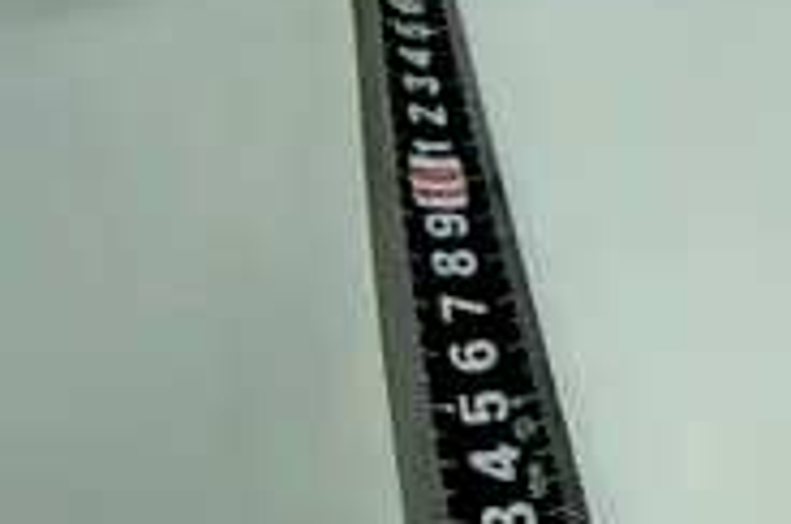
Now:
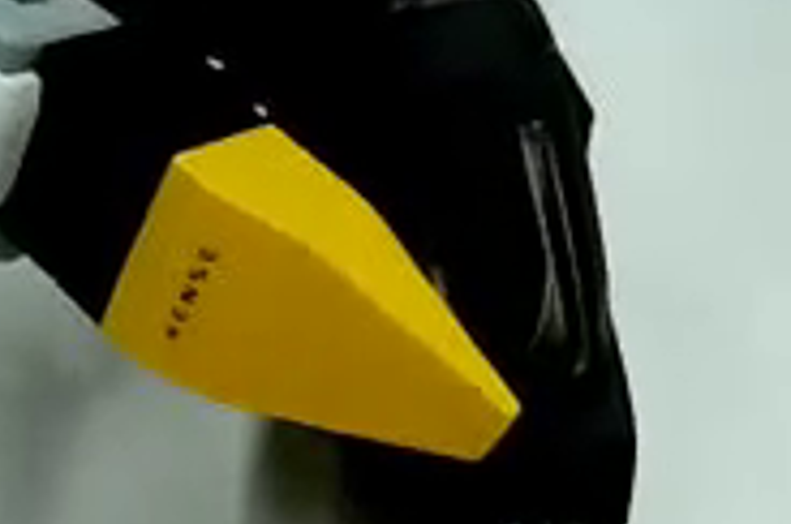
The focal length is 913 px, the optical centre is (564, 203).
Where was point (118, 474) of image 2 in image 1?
out of view
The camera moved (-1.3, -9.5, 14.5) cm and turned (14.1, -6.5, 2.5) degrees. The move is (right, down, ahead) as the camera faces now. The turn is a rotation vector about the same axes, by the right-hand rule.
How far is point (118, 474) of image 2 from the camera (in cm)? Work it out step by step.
Match in image 1: out of view, so can't triangulate
Estimated depth ≈ 18.1 cm
